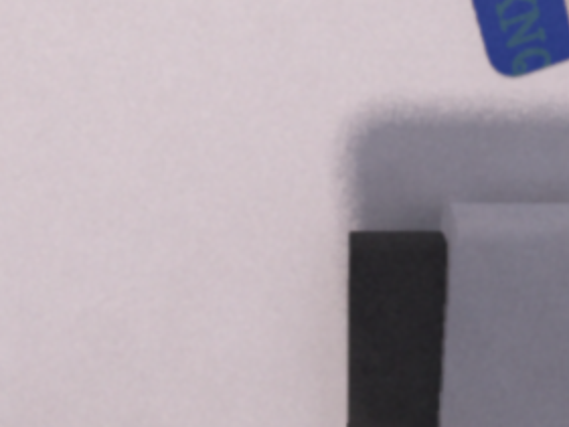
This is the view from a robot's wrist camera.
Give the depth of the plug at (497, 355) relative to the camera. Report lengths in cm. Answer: 8.6 cm
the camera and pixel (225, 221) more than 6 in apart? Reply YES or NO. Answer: NO
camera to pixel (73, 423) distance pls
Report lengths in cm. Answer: 10.4 cm
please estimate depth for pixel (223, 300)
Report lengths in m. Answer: 0.097 m
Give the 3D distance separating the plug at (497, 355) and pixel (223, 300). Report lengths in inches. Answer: 1.4 in
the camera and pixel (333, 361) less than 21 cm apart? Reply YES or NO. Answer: YES
